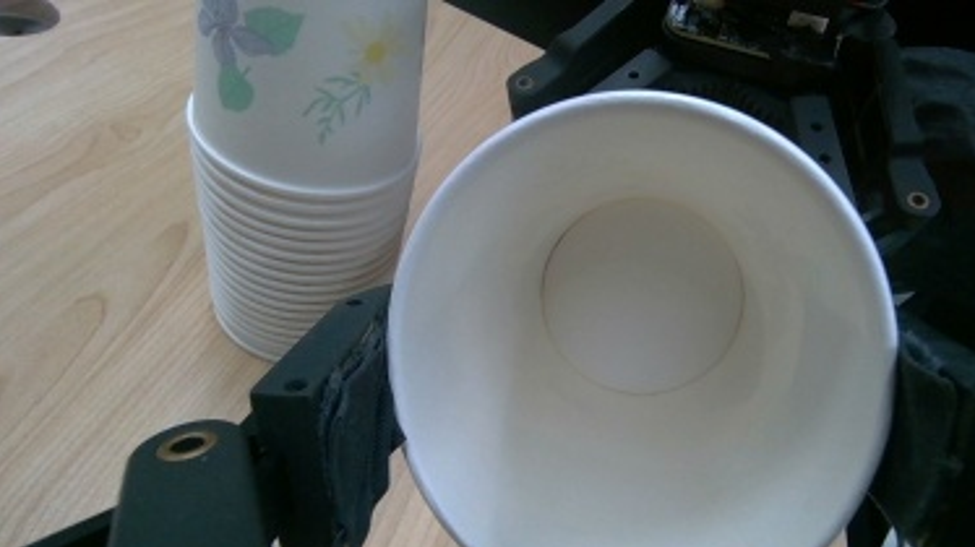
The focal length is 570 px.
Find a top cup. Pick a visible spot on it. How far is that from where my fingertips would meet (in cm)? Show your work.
Where the fingertips would meet: pixel (600, 322), depth ≈ 11.2 cm
Top cup: pixel (308, 66), depth ≈ 14.4 cm
Ahead = object depth - fingertip depth = 14.4 - 11.2 = 3.2 cm
Right of the fingertips ≈ -7.1 cm
Down from the fingertips ≈ -6.5 cm
Total distance = √(ahead² + right² + down²) = √(3.2² + (-7.1)² + (-6.5)²) = 10.1 cm
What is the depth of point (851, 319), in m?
0.084
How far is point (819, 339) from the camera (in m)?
0.091
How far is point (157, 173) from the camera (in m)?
0.272
